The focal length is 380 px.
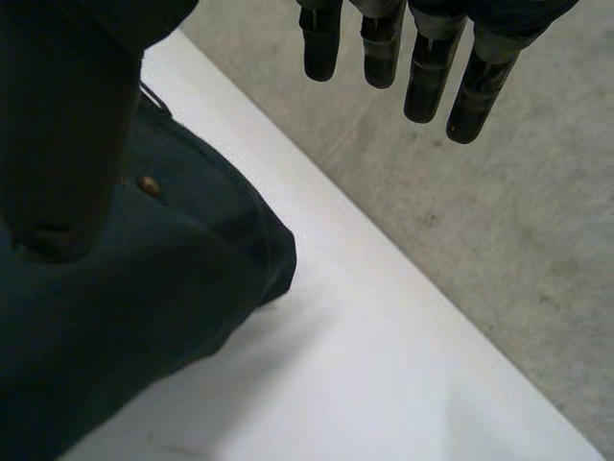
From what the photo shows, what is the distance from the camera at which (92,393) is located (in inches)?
5.88

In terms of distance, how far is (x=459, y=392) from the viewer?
0.41 m

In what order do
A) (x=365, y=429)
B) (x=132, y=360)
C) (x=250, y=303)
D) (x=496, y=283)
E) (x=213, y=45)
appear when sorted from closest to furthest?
(x=132, y=360) → (x=250, y=303) → (x=365, y=429) → (x=496, y=283) → (x=213, y=45)

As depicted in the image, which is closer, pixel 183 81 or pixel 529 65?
pixel 529 65

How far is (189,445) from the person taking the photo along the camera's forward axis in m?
0.19

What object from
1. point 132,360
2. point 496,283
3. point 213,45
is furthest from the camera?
point 213,45

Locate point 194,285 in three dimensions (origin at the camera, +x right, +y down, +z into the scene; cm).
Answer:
(-5.4, 2.9, 18.7)

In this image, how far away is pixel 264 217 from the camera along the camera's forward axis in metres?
0.26

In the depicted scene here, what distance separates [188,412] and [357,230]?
0.41 m

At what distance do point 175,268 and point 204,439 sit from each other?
9.6 cm

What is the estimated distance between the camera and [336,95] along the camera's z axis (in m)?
0.66

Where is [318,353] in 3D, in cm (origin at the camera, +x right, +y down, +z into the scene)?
(1.3, 10.4, 30.9)

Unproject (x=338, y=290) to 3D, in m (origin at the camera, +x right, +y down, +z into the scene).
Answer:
(0.037, 0.068, 0.406)

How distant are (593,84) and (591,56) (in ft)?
0.12

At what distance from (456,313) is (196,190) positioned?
0.49 m

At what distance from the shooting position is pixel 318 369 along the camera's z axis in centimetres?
29.6

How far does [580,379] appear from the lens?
1.789 feet

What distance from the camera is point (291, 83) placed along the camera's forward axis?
697 millimetres

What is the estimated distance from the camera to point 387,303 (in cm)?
46.0

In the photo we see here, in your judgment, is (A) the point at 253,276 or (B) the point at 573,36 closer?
(A) the point at 253,276

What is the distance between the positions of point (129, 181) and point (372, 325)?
0.28 meters

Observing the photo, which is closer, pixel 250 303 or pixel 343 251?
pixel 250 303

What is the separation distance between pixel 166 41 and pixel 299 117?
294 millimetres
